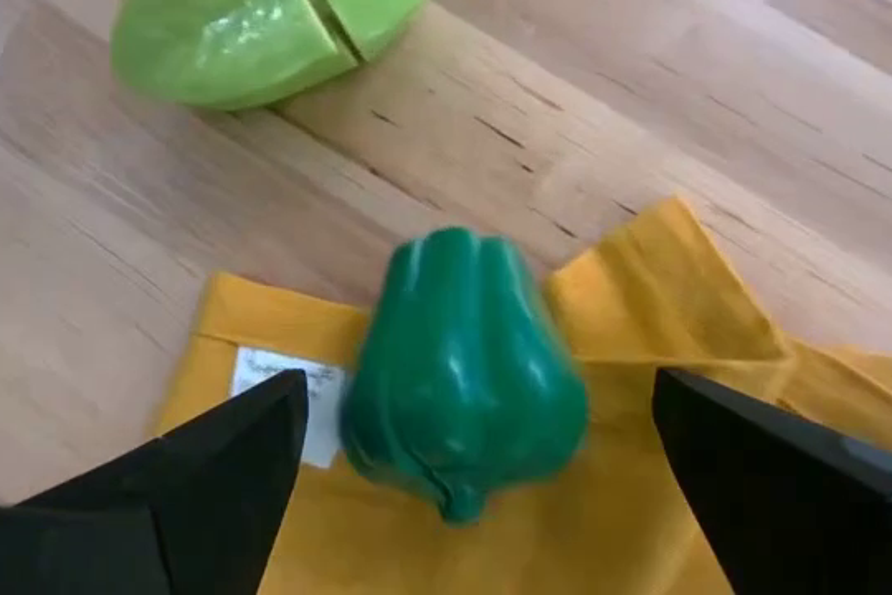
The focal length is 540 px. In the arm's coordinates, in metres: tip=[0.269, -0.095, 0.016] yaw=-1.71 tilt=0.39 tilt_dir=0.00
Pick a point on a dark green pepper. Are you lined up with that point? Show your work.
Dark green pepper: at (463, 376)
Spot straight below the gripper: (487, 389)
Offset right in the picture: about -0.005 m
Offset up in the picture: about 0.004 m
Picture right, in the arm's axes = (cos(yaw), sin(yaw)) = (cos(-1.71), sin(-1.71)) = (-0.139, -0.990)
Picture up, in the arm's axes = (-sin(yaw), cos(yaw)) = (0.990, -0.139)
Move = offset right * picture right + offset up * picture up = -0.005 * (-0.139, -0.990) + 0.004 * (0.990, -0.139) = (0.005, 0.004) m
Target = tip + move = (0.269, -0.095) + (0.005, 0.004) = (0.274, -0.091) m
Length of the move = sqrt(0.005^2 + 0.004^2) = 0.006 m
Lined up (within 0.02 m)? 0.006 < 0.02, so yes
